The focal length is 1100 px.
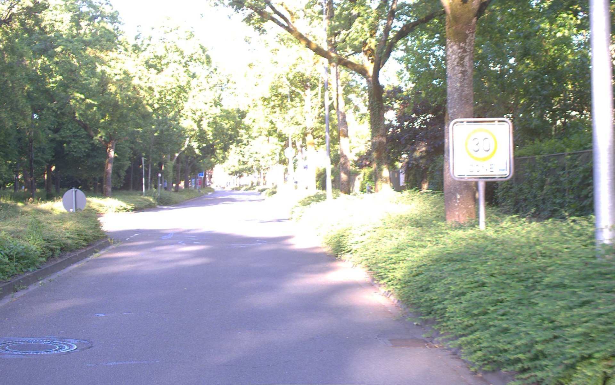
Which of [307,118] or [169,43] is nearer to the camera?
[307,118]

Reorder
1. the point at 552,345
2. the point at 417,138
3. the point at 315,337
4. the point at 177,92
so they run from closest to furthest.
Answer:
the point at 552,345 < the point at 315,337 < the point at 417,138 < the point at 177,92

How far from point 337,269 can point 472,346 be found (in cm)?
1035

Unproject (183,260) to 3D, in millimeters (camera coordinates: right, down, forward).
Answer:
(-2398, 1396, 21470)

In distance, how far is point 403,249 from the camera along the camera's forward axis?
14947 millimetres

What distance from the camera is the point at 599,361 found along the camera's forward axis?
19.8 ft

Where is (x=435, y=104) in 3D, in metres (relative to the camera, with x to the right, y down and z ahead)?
(5.37, -3.46, 45.47)

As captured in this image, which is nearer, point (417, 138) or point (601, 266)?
point (601, 266)

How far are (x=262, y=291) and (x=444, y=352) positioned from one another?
5815mm

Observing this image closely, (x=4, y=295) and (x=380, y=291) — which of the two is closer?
(x=4, y=295)

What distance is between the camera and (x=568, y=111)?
33177 mm

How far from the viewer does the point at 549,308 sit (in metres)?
7.74

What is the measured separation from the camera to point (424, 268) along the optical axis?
11.8 m

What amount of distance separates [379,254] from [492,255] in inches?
233

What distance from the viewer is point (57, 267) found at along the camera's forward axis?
59.5 feet

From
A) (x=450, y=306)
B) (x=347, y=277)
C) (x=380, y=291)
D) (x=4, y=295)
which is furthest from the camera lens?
(x=347, y=277)

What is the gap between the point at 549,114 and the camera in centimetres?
3197

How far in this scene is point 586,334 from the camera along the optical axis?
21.0ft

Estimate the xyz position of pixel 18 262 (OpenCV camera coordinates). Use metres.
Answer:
(-4.11, 1.05, 15.72)

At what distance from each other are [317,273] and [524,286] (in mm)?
10197

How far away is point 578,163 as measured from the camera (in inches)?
960

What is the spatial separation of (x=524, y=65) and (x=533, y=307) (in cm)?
2691

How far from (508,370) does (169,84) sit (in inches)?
2206
